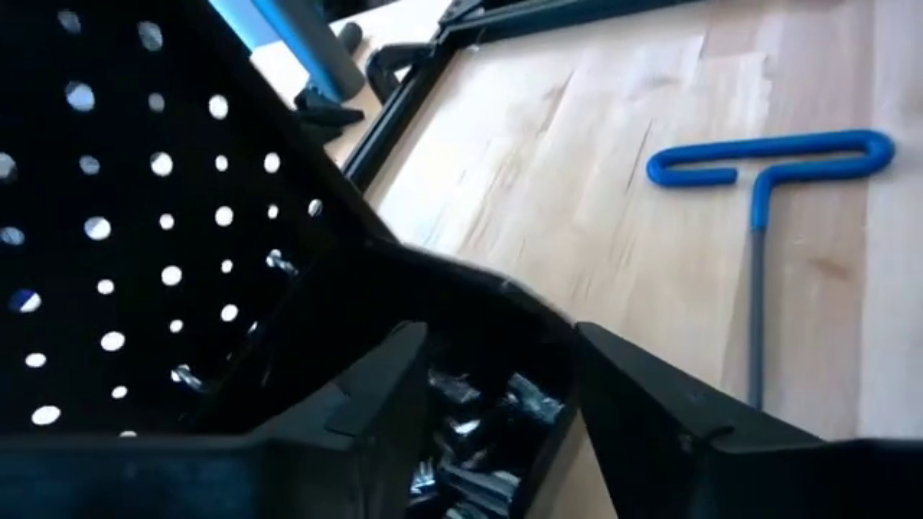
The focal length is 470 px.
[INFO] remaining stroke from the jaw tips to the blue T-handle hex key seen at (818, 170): 12 cm
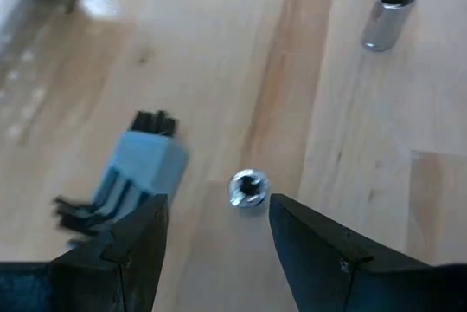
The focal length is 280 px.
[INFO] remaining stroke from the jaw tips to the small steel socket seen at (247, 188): 1 cm
